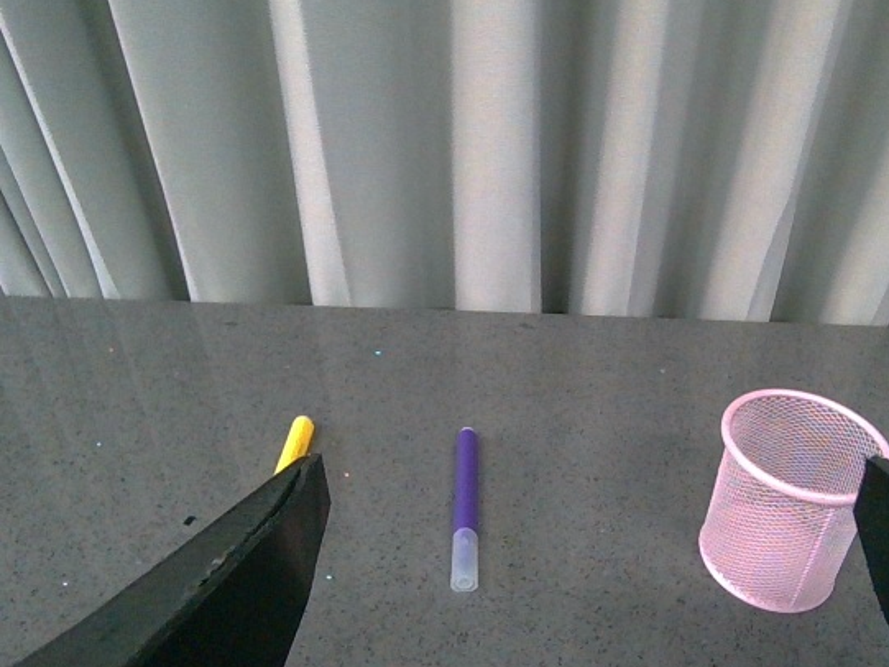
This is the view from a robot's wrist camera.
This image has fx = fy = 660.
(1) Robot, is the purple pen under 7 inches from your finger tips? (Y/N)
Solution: N
